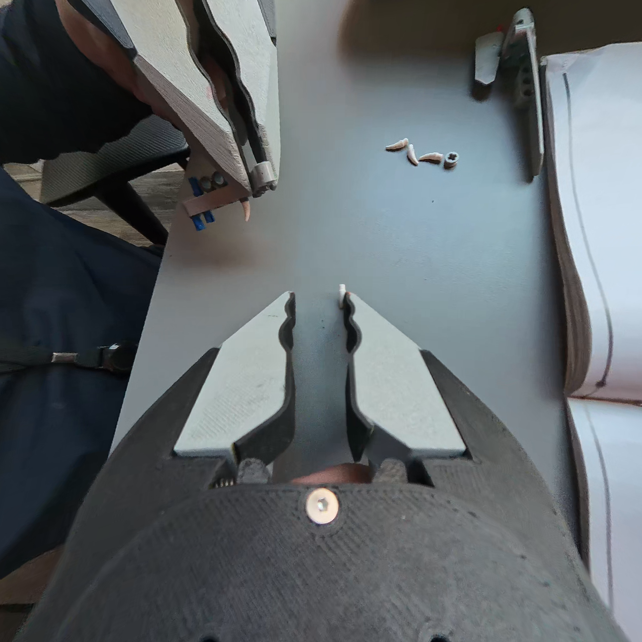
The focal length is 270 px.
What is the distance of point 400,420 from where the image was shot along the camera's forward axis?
70 millimetres

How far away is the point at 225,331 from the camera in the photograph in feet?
0.555

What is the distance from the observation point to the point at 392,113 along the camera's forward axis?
0.580 ft

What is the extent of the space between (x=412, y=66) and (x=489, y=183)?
104mm

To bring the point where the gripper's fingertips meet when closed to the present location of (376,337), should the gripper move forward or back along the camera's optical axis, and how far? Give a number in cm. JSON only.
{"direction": "back", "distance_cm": 5.2}

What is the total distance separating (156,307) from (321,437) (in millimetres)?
140

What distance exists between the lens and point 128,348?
0.815 feet

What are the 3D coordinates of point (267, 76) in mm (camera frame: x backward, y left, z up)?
(-126, 25, 115)

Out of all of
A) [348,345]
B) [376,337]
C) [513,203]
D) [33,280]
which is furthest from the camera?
[33,280]

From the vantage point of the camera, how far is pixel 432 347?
5.52 inches

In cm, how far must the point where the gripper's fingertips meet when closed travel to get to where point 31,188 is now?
219.8

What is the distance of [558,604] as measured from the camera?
0.039m

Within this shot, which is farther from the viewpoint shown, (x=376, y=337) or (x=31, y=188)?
(x=31, y=188)

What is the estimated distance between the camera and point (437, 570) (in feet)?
0.138

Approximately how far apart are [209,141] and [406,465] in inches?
5.80

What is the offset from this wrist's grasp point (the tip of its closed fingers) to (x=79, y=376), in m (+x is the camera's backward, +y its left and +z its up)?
(-0.069, 0.199, -0.060)

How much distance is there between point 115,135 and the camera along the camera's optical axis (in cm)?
25.8

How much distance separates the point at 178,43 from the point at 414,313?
6.35 inches

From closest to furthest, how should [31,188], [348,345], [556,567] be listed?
[556,567]
[348,345]
[31,188]

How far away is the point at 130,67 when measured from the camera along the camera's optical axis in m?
0.159

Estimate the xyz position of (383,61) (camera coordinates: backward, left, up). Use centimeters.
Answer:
(-18.7, -4.3, 18.0)

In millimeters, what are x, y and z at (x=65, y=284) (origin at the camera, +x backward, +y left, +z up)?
(-228, 216, 31)

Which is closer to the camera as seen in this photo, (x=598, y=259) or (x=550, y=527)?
(x=550, y=527)

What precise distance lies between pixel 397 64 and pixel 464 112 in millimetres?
62

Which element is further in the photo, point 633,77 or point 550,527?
point 633,77

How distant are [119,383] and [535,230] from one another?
0.331 m

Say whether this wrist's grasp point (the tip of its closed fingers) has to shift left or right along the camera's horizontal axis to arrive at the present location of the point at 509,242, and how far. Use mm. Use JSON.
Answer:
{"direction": "right", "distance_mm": 100}
